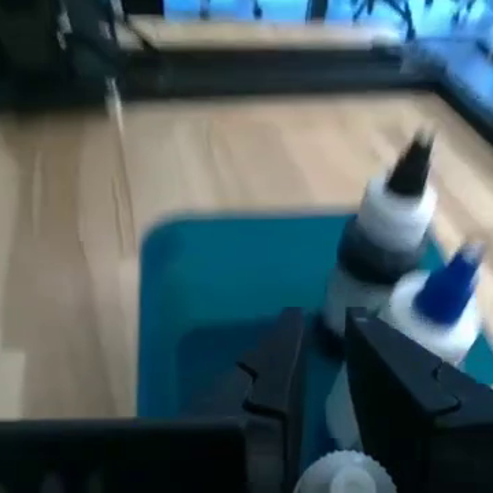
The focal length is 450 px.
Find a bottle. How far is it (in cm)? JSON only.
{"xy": [381, 248], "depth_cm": 16.9}
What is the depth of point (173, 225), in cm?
18.4
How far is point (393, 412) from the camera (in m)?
0.071
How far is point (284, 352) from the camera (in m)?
0.078
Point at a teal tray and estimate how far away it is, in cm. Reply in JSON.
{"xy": [241, 266], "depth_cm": 21.0}
